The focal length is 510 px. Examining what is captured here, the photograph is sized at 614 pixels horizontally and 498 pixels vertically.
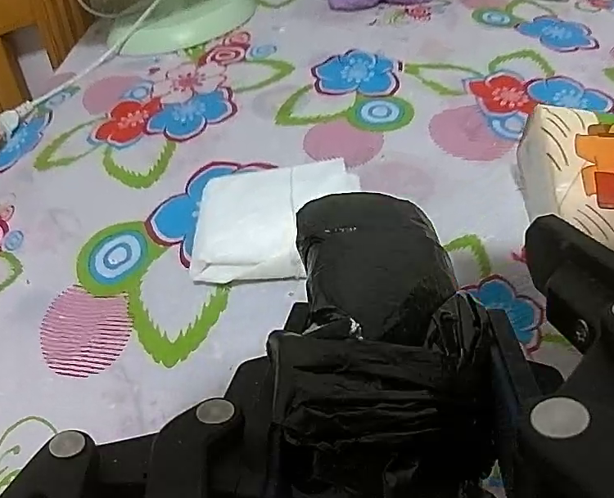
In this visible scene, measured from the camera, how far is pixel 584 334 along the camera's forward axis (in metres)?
0.08

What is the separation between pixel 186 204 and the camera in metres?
0.31

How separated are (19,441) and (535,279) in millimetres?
235

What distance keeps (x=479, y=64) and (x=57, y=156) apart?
14.09 inches

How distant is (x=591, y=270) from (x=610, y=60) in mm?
411

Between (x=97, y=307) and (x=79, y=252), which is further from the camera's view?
(x=79, y=252)

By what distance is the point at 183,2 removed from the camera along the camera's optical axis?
501 mm

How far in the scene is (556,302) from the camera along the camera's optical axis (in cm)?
8.8

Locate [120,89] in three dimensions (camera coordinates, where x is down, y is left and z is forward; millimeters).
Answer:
(-140, 177, 428)

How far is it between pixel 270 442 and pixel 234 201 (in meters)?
0.20

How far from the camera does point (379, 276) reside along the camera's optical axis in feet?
0.34

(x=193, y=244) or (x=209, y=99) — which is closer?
(x=193, y=244)

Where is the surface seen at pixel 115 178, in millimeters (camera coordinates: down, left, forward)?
(-45, 136, 334)

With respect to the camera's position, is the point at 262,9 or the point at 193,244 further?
the point at 262,9

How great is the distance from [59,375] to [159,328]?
60 mm

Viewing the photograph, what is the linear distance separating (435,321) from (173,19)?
49.2 cm

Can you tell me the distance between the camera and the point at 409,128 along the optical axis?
1.094 ft

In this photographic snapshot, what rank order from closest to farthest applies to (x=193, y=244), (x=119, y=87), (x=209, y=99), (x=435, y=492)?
1. (x=435, y=492)
2. (x=193, y=244)
3. (x=209, y=99)
4. (x=119, y=87)

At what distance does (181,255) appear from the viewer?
0.28 meters

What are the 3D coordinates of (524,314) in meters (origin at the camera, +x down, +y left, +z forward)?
(0.033, -0.101, 0.222)

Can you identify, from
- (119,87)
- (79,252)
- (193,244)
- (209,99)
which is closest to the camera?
(193,244)

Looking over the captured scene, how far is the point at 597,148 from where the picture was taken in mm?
116

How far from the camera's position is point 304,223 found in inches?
4.74
